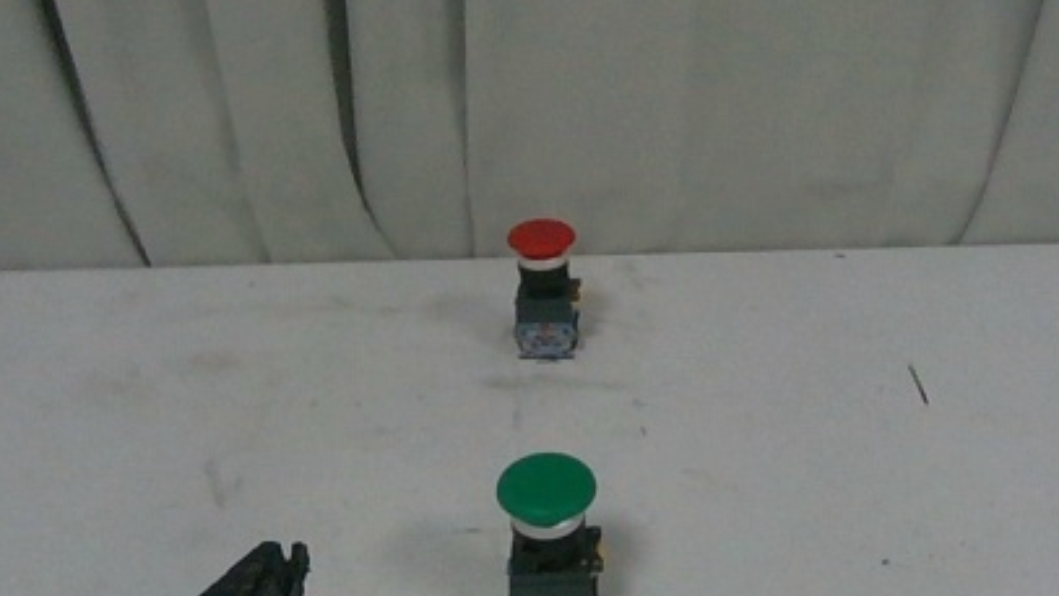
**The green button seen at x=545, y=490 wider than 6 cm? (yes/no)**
No

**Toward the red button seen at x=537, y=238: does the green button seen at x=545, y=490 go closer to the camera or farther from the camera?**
Farther

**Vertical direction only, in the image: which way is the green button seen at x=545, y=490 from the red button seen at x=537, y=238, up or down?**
Down

